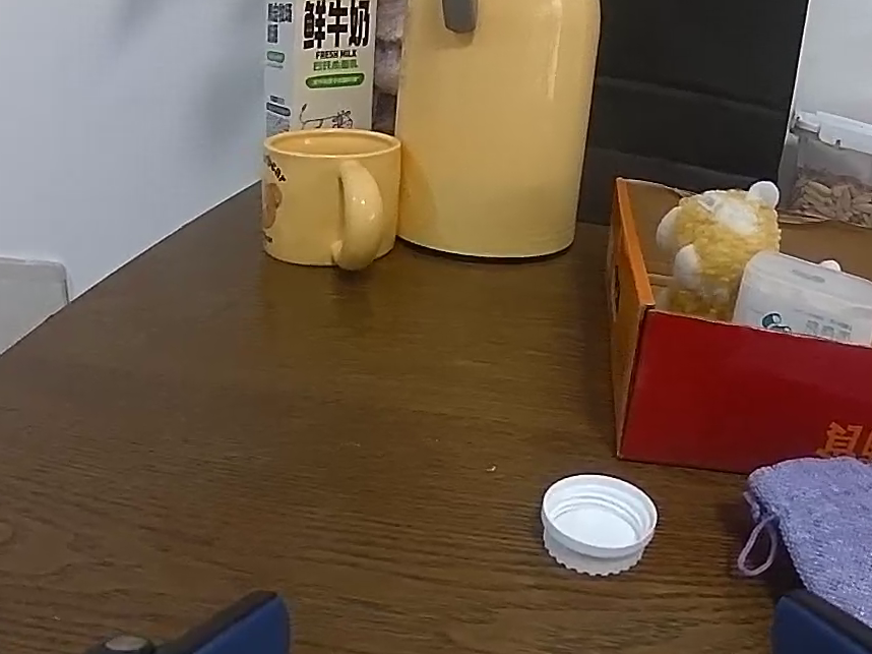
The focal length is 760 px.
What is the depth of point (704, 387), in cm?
30.3
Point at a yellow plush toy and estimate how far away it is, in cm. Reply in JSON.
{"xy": [715, 233], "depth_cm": 34.1}
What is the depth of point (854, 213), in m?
0.595
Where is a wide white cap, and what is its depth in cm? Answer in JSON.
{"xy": [597, 518], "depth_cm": 26.5}
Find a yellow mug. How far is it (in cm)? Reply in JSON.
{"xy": [331, 187], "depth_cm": 45.1}
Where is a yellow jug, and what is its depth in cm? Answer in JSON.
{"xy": [500, 40], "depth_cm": 45.0}
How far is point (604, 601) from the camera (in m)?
0.253
